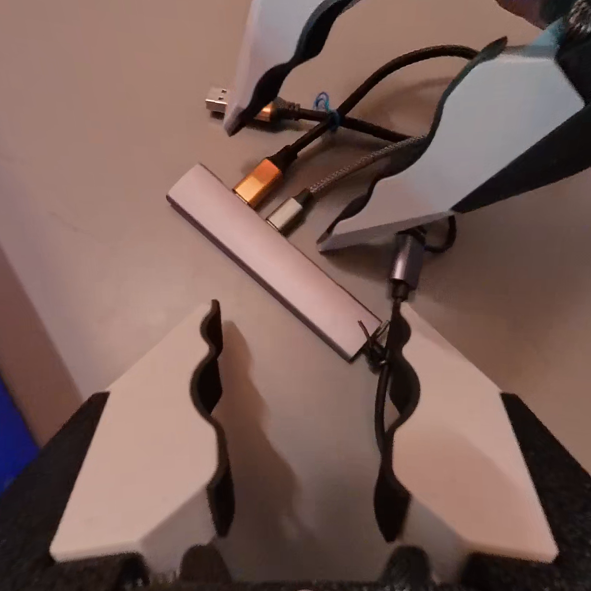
**Is pixel x=553, y=30 more remote from the camera than pixel x=561, y=186?**
no

**Is it more than 3.2 inches from the camera to pixel x=40, y=286?**
yes

**Distance from camera: which is greater, pixel x=140, y=235 or pixel x=366, y=100?**
pixel x=366, y=100

**Which object, pixel x=176, y=391 or pixel x=286, y=566, has more distance to the camera?**
pixel x=286, y=566

**What distance separates pixel x=176, y=391 from pixel x=561, y=186? I need it in inches.**
8.2 inches

**What's the length of the vector from pixel x=40, y=286 to pixel x=553, y=30? I need it in inches.**
7.5 inches

**Roughly how far is pixel x=286, y=566 from pixel x=140, y=235 in the actual scene? I need it in inches.**
5.8 inches

